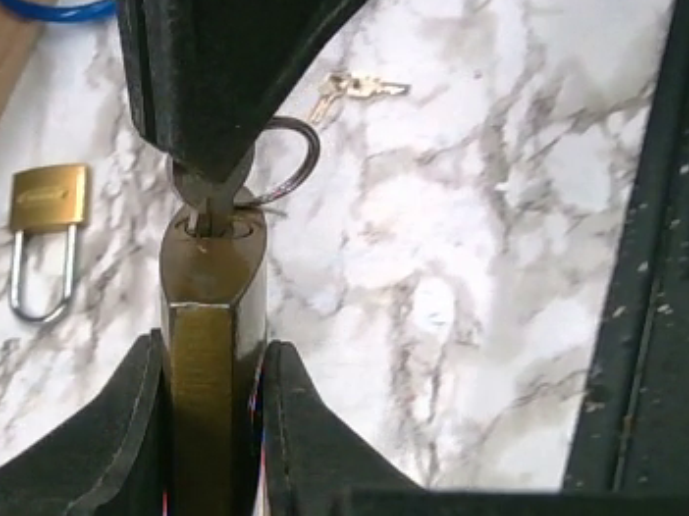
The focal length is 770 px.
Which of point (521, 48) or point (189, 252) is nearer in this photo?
point (189, 252)

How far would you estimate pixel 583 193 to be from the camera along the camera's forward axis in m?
0.486

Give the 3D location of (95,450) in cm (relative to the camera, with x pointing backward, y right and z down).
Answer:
(-8.7, -2.9, 2.3)

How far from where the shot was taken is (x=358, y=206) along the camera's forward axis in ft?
1.642

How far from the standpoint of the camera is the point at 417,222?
1.615 feet

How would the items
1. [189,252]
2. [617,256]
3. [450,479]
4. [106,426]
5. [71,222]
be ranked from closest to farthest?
[106,426]
[189,252]
[450,479]
[617,256]
[71,222]

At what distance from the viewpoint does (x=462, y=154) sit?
1.655 feet

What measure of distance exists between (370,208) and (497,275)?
0.090m

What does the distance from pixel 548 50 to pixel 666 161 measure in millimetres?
105

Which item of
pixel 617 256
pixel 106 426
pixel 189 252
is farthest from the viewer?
pixel 617 256

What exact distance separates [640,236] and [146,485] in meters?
0.442

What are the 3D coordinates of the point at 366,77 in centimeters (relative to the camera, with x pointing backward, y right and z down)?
(-53.2, 1.4, -12.4)

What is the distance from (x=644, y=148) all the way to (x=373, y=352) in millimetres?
208

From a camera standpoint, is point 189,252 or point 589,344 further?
point 589,344

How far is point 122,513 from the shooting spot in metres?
0.067

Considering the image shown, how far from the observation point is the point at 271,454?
92mm

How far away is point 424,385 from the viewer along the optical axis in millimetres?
457

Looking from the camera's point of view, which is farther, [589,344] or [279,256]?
[279,256]

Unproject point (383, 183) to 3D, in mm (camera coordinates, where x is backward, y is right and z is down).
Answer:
(-504, 24, -48)

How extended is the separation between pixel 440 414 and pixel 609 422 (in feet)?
0.298

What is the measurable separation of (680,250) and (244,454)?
432 millimetres

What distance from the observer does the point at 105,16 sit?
579 millimetres

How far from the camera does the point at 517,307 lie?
467mm
